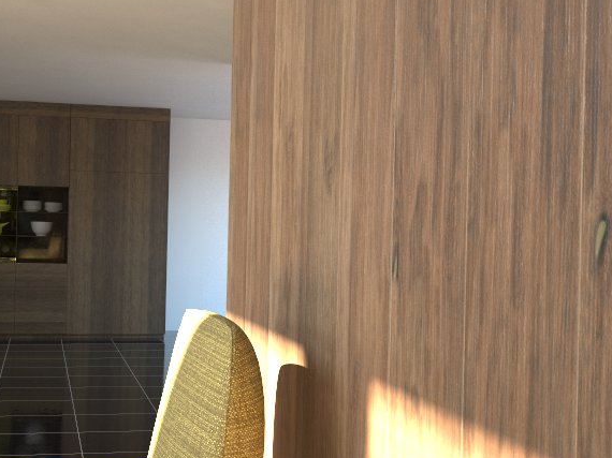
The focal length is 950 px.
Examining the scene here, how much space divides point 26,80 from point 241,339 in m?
7.84

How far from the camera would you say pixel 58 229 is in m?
11.5

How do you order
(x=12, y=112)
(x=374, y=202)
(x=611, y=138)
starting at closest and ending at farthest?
1. (x=611, y=138)
2. (x=374, y=202)
3. (x=12, y=112)

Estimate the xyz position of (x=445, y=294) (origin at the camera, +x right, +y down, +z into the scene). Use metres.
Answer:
(0.21, 0.10, 1.44)

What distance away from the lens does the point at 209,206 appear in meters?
12.1

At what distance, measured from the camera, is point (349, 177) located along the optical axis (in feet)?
6.22

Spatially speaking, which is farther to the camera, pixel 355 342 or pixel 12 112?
pixel 12 112

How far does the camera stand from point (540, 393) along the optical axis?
1.17 metres

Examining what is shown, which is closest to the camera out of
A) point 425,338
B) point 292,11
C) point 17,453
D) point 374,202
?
point 425,338

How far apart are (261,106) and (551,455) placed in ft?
5.53

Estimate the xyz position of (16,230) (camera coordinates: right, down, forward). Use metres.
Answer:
(-3.39, 0.01, 10.98)

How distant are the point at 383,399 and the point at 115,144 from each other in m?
9.58

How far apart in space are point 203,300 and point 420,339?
10665 millimetres

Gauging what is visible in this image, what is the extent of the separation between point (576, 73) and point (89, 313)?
10.2 meters

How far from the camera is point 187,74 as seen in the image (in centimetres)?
859

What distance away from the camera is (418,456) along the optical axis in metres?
1.53

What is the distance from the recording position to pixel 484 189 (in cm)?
133

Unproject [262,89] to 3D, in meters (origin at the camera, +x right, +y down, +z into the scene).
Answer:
(-0.12, -0.39, 2.65)

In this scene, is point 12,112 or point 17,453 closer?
point 17,453

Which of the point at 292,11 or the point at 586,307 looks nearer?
the point at 586,307

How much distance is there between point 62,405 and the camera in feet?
22.1

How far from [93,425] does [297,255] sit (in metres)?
4.27

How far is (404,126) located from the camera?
162cm
